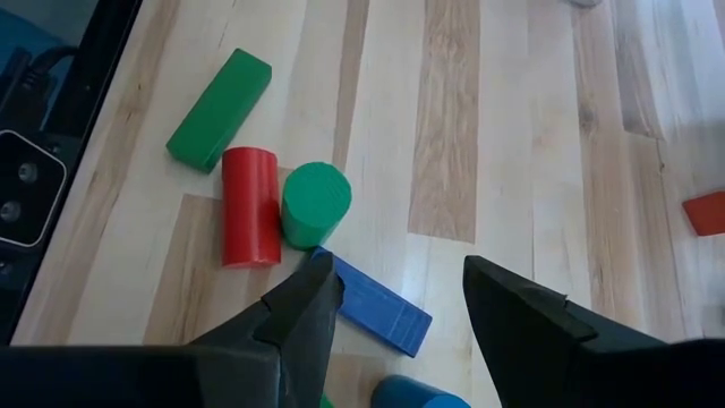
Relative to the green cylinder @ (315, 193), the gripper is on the right.
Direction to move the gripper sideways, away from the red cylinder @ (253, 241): right.
